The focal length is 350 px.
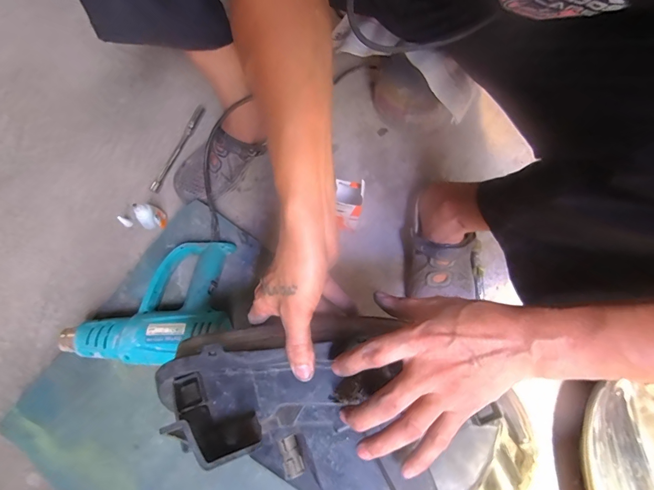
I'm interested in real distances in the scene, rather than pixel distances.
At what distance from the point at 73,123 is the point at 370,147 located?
0.604 meters

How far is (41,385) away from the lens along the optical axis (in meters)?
0.526

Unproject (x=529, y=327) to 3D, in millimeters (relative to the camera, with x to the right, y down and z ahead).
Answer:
(157, 64, 271)

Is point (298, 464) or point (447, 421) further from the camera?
point (298, 464)

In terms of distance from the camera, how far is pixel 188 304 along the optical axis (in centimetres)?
52.7

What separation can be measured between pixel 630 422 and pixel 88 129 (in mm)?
1045

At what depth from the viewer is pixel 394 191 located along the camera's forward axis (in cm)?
66.7

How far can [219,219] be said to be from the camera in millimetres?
596

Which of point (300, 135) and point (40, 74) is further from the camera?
point (40, 74)

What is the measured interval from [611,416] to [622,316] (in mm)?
383

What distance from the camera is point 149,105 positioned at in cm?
72.2

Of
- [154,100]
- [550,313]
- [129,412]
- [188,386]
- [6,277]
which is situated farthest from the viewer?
[154,100]

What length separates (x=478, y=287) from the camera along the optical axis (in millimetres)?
592

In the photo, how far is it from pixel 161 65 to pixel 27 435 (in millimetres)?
704

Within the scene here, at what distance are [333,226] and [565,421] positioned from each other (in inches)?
20.22

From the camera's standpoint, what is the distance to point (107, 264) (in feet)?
2.101

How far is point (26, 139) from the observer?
69.1 cm

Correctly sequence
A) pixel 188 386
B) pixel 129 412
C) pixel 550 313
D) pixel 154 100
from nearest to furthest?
1. pixel 550 313
2. pixel 188 386
3. pixel 129 412
4. pixel 154 100

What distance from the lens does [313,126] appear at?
0.983ft

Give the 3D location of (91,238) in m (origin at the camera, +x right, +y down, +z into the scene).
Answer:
(-0.427, -0.012, 0.634)

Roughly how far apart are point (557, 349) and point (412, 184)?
1.518ft

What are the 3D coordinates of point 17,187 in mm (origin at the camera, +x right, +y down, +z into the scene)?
(-586, -109, 662)

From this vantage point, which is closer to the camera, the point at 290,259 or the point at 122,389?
the point at 290,259
